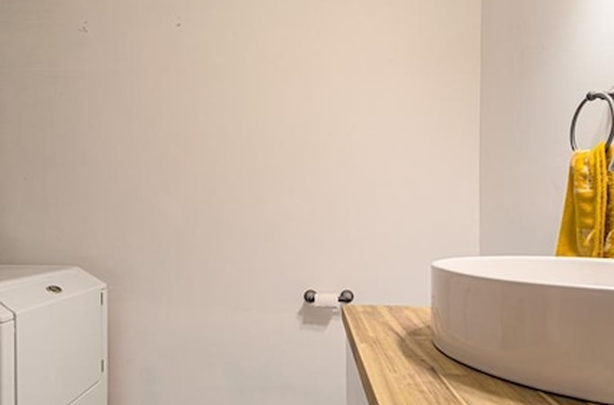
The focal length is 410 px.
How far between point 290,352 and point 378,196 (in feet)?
2.62

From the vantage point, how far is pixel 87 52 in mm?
1855

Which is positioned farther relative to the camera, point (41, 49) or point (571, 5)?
point (41, 49)

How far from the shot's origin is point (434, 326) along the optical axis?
0.70m

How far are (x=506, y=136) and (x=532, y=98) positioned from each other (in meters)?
0.19

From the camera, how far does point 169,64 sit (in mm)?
1850

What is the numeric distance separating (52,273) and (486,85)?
1.93 m

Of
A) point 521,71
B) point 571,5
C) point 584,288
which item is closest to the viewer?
point 584,288

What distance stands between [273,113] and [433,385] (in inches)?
57.9

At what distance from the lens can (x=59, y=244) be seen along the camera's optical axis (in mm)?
1833

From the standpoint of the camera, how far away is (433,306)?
2.32 ft

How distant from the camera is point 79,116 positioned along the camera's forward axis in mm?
1848

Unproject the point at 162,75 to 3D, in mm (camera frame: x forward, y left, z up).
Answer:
(1848, 672, 582)

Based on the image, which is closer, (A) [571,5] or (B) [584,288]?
(B) [584,288]

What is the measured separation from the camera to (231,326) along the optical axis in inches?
71.1

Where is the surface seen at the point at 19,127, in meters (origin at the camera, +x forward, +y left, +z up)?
(1.85, 1.38, 0.36)

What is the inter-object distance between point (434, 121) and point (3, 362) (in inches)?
71.7

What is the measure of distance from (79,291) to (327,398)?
116 cm

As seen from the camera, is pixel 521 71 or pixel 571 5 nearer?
pixel 571 5

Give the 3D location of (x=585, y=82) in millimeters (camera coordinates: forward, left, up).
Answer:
(1191, -754, 323)

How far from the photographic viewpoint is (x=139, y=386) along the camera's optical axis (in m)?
1.81

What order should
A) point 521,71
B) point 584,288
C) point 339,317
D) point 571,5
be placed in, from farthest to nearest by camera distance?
1. point 339,317
2. point 521,71
3. point 571,5
4. point 584,288

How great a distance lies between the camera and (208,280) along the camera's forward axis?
5.96ft
